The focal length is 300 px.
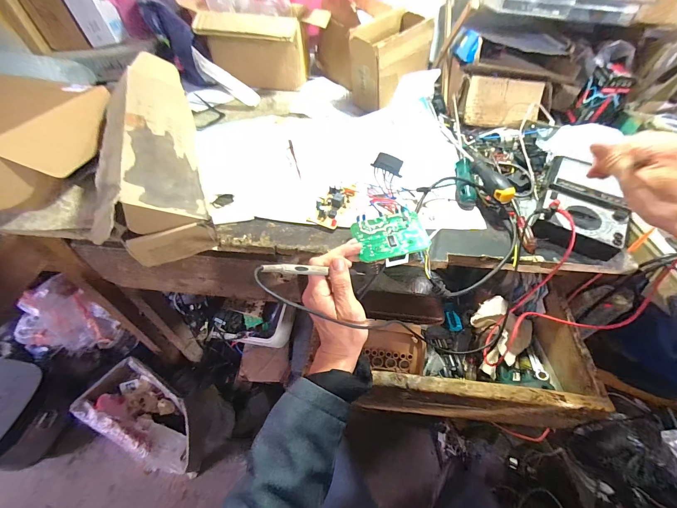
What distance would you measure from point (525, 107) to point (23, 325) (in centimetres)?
148.7

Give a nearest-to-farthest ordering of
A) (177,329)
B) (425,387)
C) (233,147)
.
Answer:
(425,387), (233,147), (177,329)

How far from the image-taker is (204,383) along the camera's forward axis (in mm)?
1004

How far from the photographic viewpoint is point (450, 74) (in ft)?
2.227

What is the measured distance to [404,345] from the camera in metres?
0.470

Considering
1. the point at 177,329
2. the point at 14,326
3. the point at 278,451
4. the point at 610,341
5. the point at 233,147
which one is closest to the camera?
the point at 278,451

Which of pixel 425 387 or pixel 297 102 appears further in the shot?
pixel 297 102

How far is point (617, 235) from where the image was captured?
402mm

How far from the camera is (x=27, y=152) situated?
43.1cm

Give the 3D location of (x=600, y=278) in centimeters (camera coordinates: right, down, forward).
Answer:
(42.1, 3.9, 47.5)

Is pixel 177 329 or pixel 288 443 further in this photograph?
pixel 177 329

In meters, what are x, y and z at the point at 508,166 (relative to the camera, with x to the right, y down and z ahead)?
(0.305, -0.158, 0.532)

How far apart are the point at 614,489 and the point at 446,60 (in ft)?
3.052

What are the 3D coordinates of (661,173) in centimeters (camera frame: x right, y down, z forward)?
(30.8, -7.6, 28.2)

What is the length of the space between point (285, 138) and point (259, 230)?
0.249 metres

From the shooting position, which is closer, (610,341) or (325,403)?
(325,403)

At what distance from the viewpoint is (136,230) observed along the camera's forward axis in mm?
353

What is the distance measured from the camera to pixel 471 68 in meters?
0.564

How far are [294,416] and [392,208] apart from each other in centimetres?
30.1

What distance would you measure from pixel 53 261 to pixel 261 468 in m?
0.655

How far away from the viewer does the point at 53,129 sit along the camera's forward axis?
0.505 meters

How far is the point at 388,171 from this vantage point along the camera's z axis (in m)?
0.471

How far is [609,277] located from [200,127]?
78.7 cm
